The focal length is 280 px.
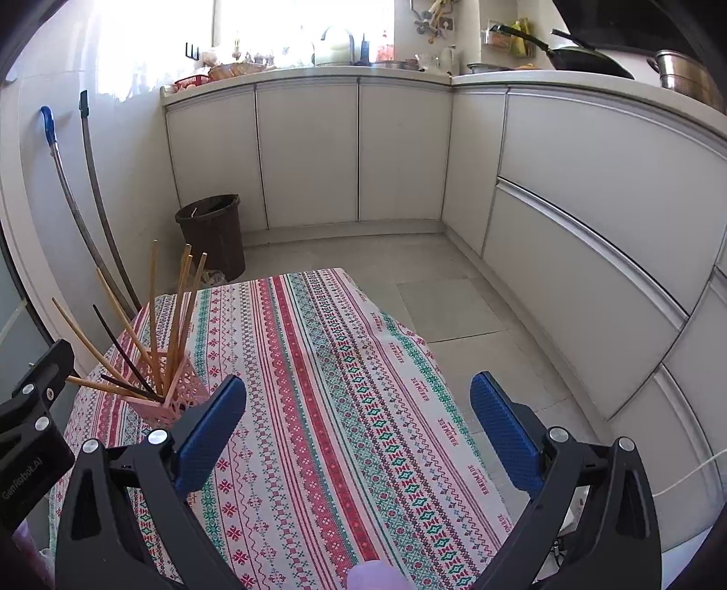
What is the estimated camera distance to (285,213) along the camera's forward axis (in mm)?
1147

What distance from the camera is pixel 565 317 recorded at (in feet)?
1.917

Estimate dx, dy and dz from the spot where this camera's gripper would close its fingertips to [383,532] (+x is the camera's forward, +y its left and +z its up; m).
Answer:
(0.073, -0.023, -0.191)

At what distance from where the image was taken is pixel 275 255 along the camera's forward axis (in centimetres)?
117.1

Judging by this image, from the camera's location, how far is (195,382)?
0.275 m

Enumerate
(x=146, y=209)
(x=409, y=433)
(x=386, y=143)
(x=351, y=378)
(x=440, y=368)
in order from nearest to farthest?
(x=409, y=433), (x=351, y=378), (x=440, y=368), (x=146, y=209), (x=386, y=143)

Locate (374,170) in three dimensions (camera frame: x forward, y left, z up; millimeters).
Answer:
(1091, -64, 546)

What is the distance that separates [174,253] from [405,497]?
1.169 metres

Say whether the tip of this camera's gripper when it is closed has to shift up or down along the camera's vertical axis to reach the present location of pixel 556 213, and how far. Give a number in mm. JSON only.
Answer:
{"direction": "up", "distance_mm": 259}

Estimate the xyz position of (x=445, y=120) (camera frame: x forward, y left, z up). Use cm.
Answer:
(97.7, -37.2, 76.9)

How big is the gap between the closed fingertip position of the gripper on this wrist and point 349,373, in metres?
0.250

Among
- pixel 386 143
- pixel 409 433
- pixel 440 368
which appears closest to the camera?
pixel 409 433

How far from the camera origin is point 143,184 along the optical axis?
2.331 ft

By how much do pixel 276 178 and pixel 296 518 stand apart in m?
1.136

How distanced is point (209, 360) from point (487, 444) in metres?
0.575

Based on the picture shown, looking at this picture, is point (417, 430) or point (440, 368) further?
point (440, 368)

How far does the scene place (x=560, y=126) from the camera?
1.498ft

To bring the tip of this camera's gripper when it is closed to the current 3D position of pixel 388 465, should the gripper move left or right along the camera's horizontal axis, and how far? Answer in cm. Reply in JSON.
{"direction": "right", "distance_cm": 3.1}

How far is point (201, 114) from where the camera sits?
799mm

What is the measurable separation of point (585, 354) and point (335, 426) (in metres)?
0.619

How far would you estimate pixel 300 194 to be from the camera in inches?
43.60

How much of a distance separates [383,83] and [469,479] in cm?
121.8

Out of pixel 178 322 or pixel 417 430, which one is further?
pixel 417 430

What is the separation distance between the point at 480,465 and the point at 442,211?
3.945ft

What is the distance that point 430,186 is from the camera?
1.168 metres

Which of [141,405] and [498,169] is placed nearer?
[141,405]

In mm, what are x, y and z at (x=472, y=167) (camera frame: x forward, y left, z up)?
(921, -435, 508)
